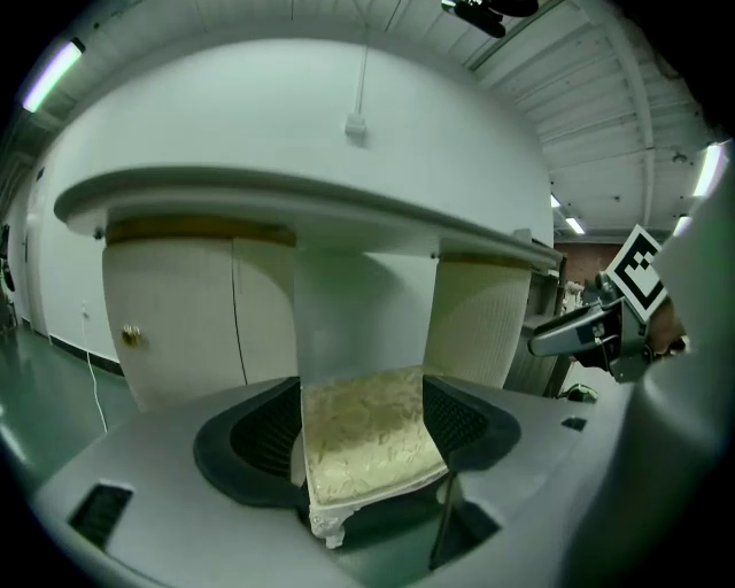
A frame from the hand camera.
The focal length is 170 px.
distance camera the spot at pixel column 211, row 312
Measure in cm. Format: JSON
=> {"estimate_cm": 16.8}
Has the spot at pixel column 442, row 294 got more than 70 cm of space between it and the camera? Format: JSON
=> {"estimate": false}
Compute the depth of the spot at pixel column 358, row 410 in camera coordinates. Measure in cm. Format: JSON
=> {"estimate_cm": 27.4}
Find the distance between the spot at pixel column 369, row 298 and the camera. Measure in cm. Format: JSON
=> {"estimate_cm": 74.9}
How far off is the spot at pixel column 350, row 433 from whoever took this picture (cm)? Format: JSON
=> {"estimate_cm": 23.2}
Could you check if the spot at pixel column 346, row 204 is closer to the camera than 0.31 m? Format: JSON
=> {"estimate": true}
